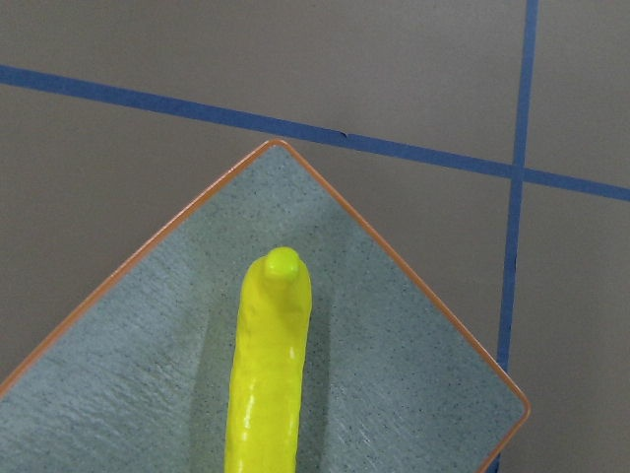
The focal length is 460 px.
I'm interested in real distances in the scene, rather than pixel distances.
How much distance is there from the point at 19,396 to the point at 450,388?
212 mm

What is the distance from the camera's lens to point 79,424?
0.677ft

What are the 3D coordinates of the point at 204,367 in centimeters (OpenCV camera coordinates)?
(-5.5, 6.4, 22.7)

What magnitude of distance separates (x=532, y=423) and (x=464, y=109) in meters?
0.231

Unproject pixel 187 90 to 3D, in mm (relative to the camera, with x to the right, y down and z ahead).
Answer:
(-76, -88, 272)

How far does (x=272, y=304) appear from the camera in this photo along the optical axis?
0.203 m

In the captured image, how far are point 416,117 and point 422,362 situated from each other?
0.162 metres

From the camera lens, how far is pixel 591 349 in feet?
1.138

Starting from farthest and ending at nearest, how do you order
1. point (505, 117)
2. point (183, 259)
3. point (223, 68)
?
point (505, 117), point (223, 68), point (183, 259)

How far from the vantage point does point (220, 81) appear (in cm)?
27.8

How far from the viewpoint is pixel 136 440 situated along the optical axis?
0.217 m

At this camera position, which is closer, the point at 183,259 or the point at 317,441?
the point at 183,259

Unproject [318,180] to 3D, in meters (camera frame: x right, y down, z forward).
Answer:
(0.002, -0.029, 0.228)

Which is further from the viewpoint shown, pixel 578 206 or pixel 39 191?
pixel 578 206

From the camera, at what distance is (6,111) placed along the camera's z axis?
0.810 feet

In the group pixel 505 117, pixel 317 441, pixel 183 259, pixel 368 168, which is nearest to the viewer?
pixel 183 259

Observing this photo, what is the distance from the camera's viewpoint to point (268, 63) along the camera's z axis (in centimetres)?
28.5

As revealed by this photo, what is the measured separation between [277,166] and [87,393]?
13.6 centimetres

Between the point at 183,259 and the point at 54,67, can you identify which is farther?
the point at 54,67

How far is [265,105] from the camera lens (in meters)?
0.284

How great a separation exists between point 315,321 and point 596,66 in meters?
0.303

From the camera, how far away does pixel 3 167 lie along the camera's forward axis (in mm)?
247

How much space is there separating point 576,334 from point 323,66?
269mm
